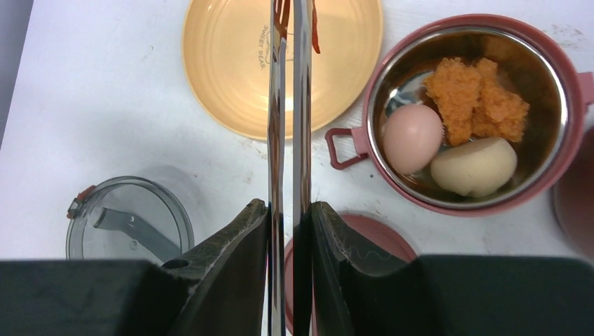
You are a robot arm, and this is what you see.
Question: I need to know: is pixel (193, 269) over 3.3 cm from the camera? Reply YES or NO.
Answer: YES

Question: how far away is pixel (327, 299) from the camera in this shot
Use a full sentence.
Answer: Judging by eye, pixel (327, 299) is 8.2 cm from the camera.

Question: In this picture, how far from the camera is pixel (351, 70)? Use a full sentence.
Answer: The range from the camera to pixel (351, 70) is 28.6 cm.

Question: Is pixel (33, 119) more than 80 cm from where the picture was taken? Reply YES or NO.
Answer: NO

Question: How far off is pixel (585, 155) from whoever took this picture? Use a full sentence.
Answer: From where the picture was taken, pixel (585, 155) is about 22.1 cm away.

Question: Out of pixel (185, 221) and pixel (452, 68), which is closer in? Use a full sentence.
Answer: Of pixel (452, 68) and pixel (185, 221), the one nearer the lens is pixel (452, 68).

